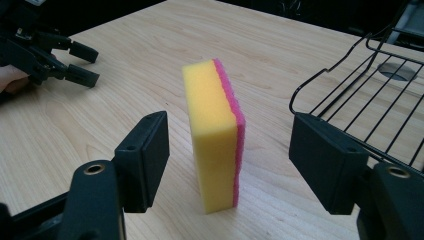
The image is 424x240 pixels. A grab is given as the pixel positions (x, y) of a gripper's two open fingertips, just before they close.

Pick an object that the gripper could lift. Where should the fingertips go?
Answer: [[174, 128], [246, 117]]

